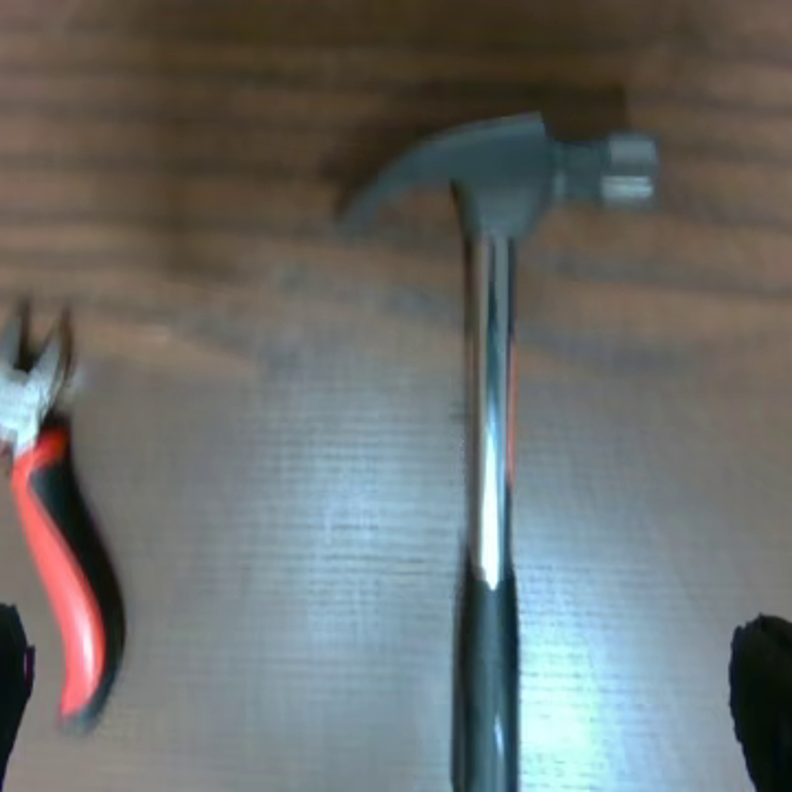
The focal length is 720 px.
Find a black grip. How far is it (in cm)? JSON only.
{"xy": [489, 612], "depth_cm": 17.5}
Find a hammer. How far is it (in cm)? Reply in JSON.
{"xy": [513, 172], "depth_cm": 14.4}
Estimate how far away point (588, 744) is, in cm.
19.4
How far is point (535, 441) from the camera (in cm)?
17.2
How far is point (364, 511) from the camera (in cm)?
17.9
